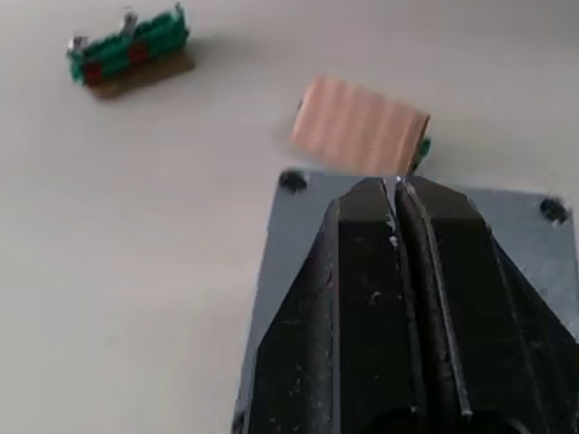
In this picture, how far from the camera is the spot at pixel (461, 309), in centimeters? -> Roughly 6.5 centimeters.
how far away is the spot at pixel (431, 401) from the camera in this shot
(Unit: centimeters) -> The camera is 6.3 centimeters from the spot at pixel (431, 401).
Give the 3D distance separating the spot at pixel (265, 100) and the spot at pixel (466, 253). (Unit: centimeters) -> 20.3 centimeters
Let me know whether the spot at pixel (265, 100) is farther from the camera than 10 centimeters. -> Yes
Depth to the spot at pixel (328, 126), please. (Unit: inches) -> 9.5 inches from the camera.
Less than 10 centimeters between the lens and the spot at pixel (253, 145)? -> No
